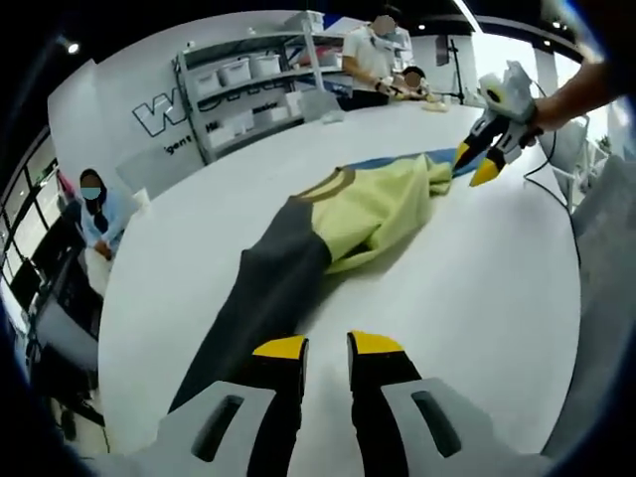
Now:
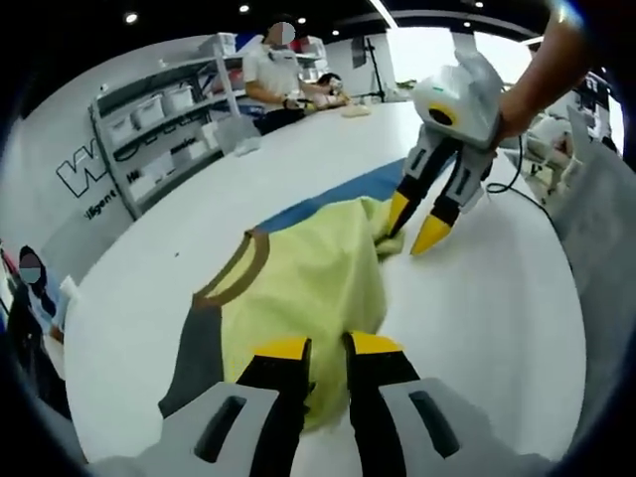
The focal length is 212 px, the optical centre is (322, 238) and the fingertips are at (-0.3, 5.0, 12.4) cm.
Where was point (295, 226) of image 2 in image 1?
[375, 169]
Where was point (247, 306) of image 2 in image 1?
[331, 207]
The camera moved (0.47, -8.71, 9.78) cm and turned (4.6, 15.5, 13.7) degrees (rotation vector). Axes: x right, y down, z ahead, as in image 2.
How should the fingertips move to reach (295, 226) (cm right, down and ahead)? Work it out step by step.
Match in image 1: (375, 169)
Lens distortion: too large to triangulate
Depth by eye ≈ 27.5 cm
Right of the camera = (x - centre x) × depth / focal length = (295 - 322) × 27.5 / 212 = -3.5 cm
Down from the camera = (y - centre y) × depth / focal length = (226 - 238) × 27.5 / 212 = -1.6 cm
Offset = (right, down, depth) - fingertips = (-3.5, -1.6, 27.5) - (-0.3, 5.0, 12.4) = (-3.2, -6.6, 15.1) cm
Would the fingertips close on that exact spot? no
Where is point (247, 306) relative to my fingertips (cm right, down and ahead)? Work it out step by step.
Match in image 1: (331, 207)
Lens distortion: too large to triangulate
Depth by eye ≈ 17.0 cm
Right of the camera ≈ -6.5 cm
Down from the camera ≈ 5.9 cm
Offset = (right, down, depth) - fingertips = (-6.5, 5.9, 17.0) - (-0.3, 5.0, 12.4) = (-6.2, 0.9, 4.6) cm
Would the fingertips close on that exact spot? no
